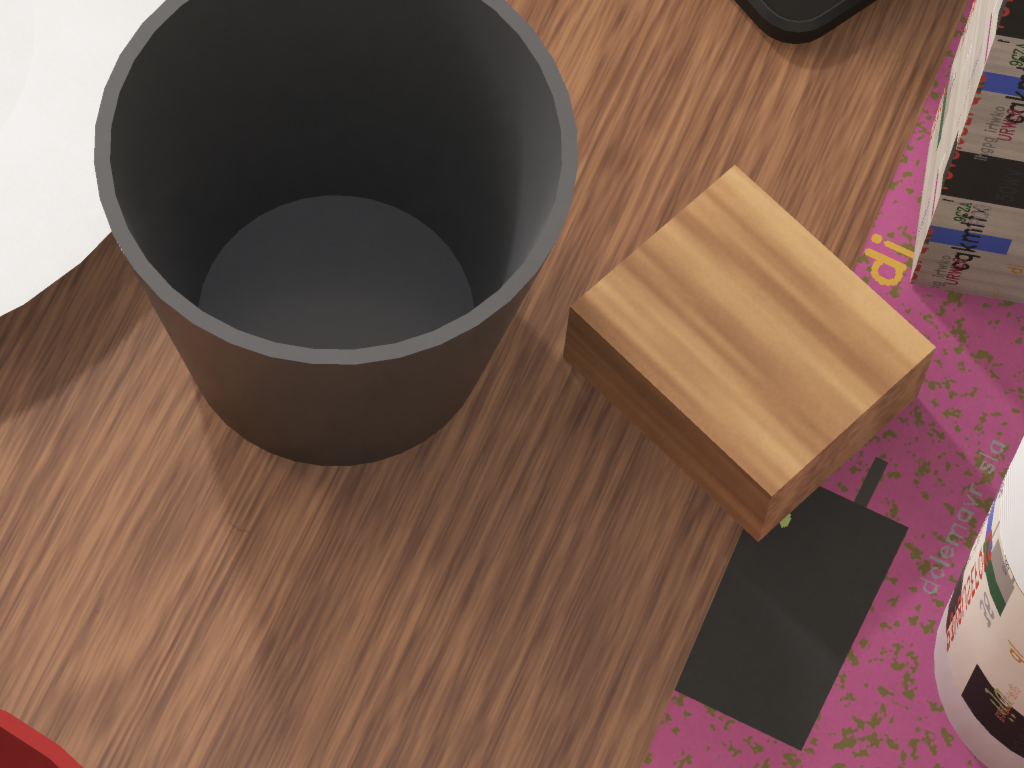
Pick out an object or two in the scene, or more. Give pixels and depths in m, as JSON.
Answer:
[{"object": "block", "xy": [746, 351], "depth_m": 0.679}]

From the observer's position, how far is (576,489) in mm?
691

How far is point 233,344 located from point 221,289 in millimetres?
88

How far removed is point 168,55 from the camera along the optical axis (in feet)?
2.13

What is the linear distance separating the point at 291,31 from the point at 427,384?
0.08 metres

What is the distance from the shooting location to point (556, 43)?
2.409 feet

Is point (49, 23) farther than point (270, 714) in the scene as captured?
Yes

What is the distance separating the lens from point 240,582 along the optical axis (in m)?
0.68

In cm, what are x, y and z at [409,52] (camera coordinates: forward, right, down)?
(67.1, -2.0, -6.5)

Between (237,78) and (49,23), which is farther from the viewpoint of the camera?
(49,23)

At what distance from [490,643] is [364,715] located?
2.9 cm

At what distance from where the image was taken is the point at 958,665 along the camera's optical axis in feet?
2.15

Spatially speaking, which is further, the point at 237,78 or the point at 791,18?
the point at 791,18

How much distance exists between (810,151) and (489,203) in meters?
0.08

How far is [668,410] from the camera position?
0.68 meters

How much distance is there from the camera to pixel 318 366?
0.62 meters

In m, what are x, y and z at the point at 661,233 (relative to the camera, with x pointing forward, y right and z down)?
(0.689, 0.030, -0.030)

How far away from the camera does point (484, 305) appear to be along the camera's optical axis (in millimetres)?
621
